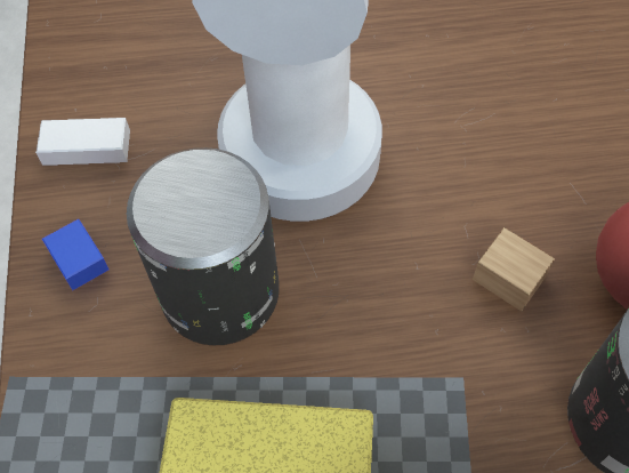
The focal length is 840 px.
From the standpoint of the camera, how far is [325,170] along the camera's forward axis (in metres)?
0.534

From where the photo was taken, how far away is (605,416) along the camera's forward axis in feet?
1.403

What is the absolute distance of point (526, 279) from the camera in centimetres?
50.5

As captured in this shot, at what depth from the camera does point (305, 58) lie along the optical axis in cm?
42.5

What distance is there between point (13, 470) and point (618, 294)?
36.1 cm

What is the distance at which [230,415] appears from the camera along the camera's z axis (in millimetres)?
464

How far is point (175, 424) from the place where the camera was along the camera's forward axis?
0.462m

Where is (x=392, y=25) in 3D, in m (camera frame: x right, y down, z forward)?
(0.060, -0.163, 0.640)

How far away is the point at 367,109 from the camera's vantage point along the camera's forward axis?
1.829 ft

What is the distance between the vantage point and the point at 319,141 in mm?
517

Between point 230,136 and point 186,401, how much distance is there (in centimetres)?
17.6

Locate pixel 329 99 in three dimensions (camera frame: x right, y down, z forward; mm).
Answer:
(9, -80, 488)

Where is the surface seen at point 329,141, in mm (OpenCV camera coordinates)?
(9, -60, 523)

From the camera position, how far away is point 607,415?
1.393ft
